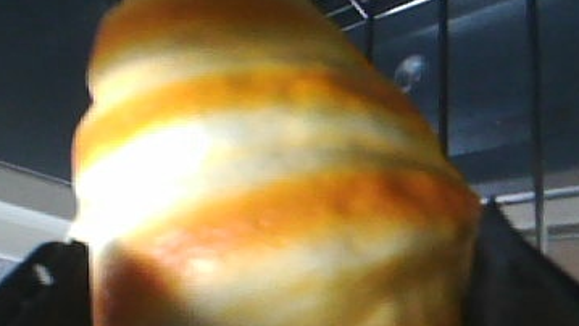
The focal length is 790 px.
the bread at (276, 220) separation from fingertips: 0.017 meters.
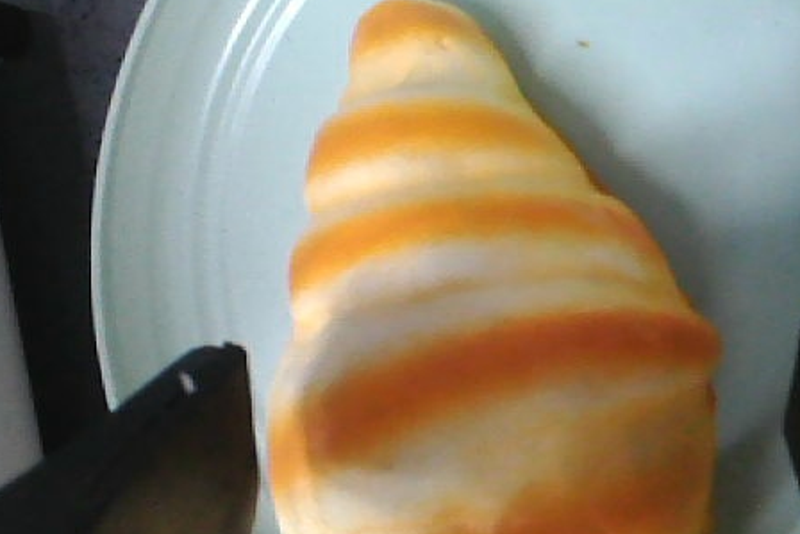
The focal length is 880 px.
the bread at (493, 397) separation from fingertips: 0.008 meters.
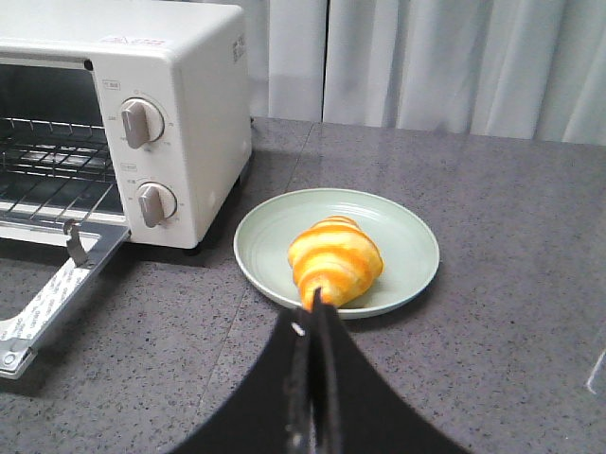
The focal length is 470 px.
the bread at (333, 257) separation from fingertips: 0.262 meters.
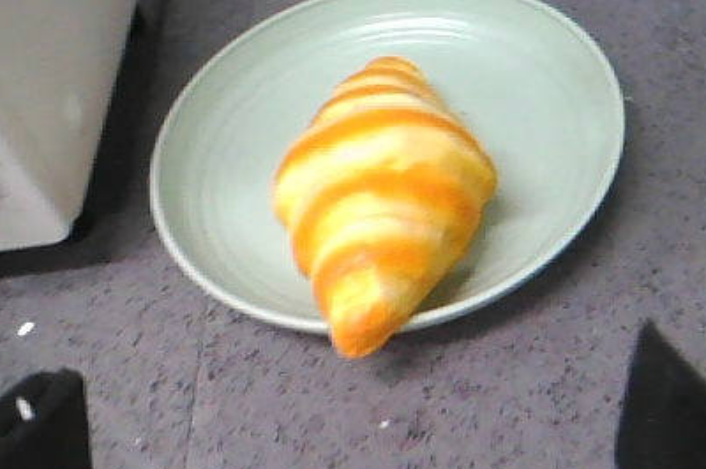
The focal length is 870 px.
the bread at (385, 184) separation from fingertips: 0.184 meters.
